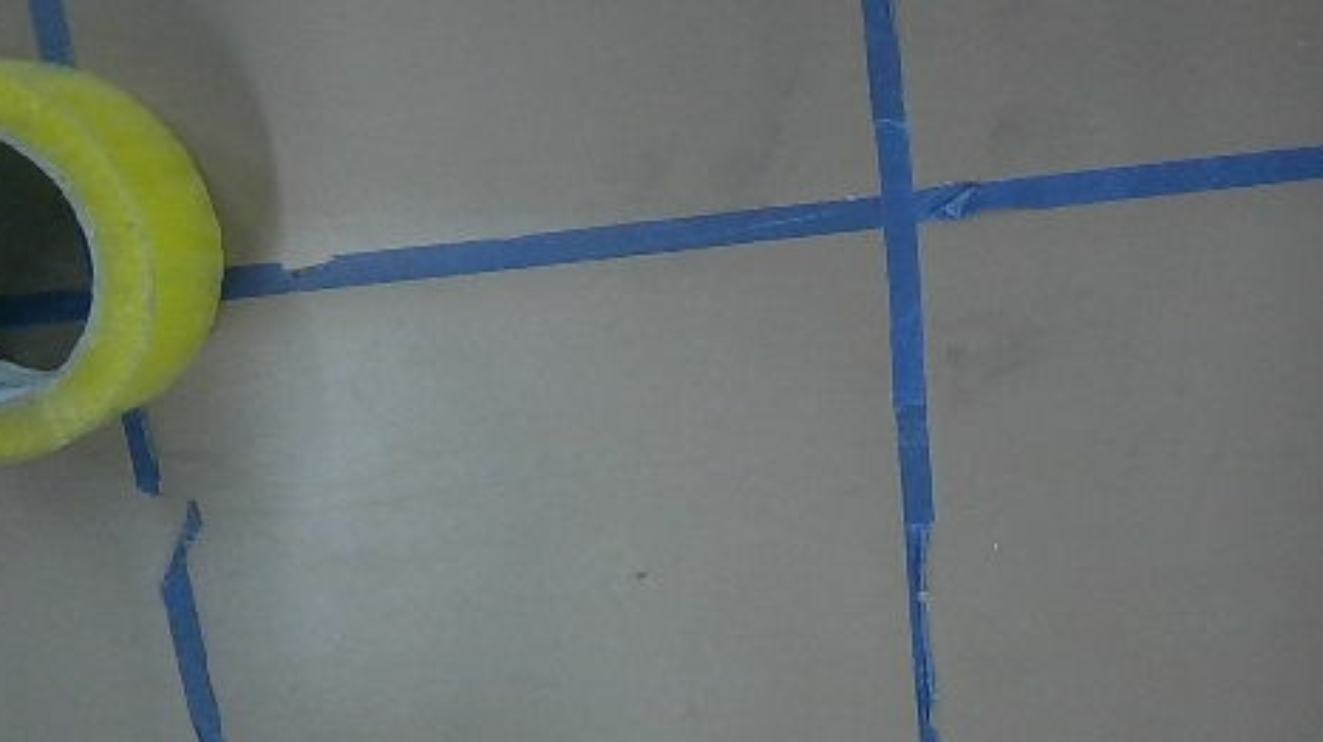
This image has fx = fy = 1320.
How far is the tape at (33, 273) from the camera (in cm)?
36.8
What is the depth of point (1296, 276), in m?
0.411
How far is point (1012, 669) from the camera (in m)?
0.444
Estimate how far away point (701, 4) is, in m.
0.387
